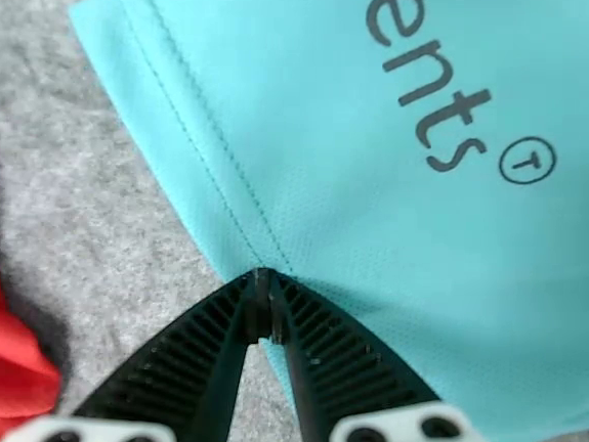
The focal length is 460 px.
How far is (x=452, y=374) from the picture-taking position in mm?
124

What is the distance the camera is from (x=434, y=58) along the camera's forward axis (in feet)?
0.345

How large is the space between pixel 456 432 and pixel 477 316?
0.050 metres

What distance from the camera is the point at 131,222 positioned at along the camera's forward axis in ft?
0.403

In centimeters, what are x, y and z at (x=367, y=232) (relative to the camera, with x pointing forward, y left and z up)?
(11.7, -1.8, -0.3)

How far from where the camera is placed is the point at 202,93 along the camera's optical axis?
0.110 metres

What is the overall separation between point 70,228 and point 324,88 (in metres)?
0.076

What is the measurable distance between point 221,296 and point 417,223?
5.1 cm

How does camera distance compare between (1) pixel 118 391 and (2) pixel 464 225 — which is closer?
(1) pixel 118 391

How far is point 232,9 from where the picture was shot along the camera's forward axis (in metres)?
0.103

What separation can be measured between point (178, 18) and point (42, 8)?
0.113ft

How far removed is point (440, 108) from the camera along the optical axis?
0.355ft

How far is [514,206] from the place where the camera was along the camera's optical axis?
0.113 m

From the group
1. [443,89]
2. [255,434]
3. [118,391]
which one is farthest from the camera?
[255,434]

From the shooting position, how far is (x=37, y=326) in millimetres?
134

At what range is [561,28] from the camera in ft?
0.334

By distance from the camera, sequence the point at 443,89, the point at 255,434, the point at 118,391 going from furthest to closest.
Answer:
1. the point at 255,434
2. the point at 443,89
3. the point at 118,391

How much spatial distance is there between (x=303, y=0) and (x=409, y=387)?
0.083 metres

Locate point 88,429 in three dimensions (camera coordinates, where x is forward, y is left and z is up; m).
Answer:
(0.074, 0.032, -0.033)

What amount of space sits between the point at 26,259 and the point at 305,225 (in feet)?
0.254

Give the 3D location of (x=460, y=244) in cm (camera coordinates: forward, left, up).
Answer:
(11.6, -4.1, -0.6)

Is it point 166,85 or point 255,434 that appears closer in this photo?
point 166,85

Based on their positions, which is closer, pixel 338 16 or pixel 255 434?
pixel 338 16
